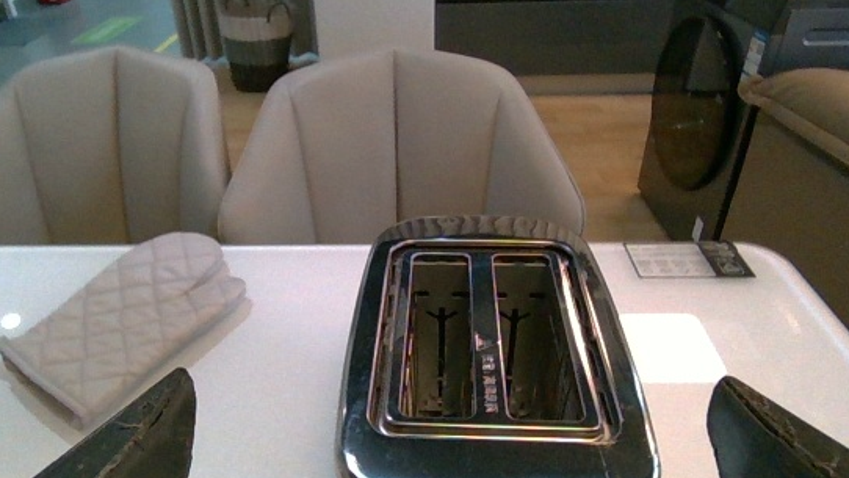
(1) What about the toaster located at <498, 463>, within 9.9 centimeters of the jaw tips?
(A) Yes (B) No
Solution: (B)
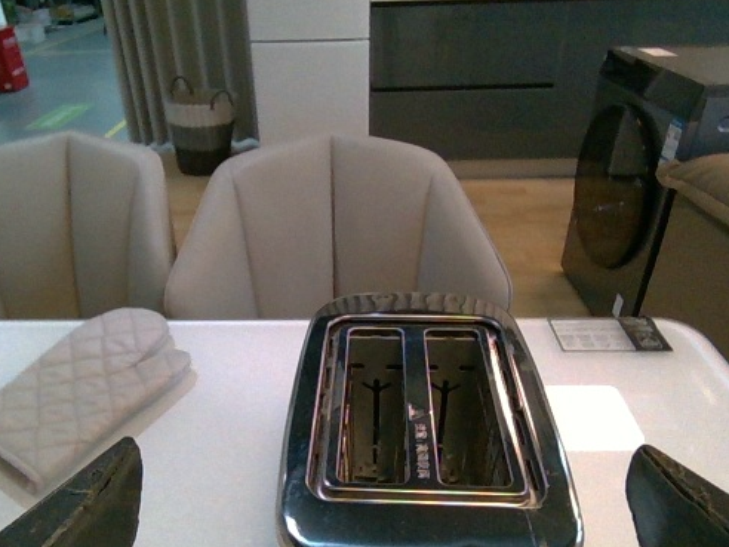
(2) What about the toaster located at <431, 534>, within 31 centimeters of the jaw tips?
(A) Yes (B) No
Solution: (A)
